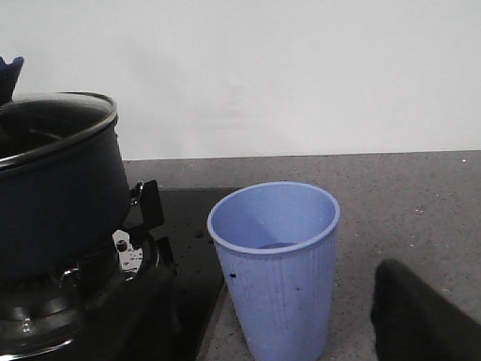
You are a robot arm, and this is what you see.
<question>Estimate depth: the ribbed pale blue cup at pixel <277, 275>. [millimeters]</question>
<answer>Approximately 258 mm.</answer>
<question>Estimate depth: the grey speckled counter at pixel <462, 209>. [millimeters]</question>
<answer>Approximately 465 mm.</answer>
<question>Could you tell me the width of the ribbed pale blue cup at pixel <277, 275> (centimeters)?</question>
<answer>I'd estimate 7.0 cm.</answer>
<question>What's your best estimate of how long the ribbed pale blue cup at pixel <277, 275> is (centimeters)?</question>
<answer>My estimate is 12.2 cm.</answer>
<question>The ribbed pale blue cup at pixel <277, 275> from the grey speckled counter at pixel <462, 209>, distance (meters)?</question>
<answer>Estimated: 0.279 m.</answer>
